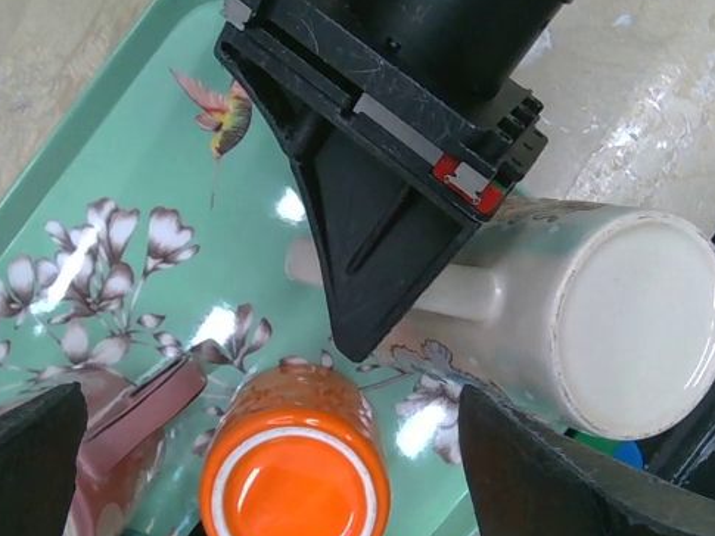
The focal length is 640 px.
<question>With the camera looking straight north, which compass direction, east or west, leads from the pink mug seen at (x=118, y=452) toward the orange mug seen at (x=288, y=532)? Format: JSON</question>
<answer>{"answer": "east"}</answer>
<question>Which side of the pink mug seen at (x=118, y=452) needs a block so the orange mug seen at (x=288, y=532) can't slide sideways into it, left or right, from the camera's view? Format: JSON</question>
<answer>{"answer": "right"}</answer>
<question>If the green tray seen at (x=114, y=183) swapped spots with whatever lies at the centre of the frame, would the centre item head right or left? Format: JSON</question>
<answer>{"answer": "left"}</answer>
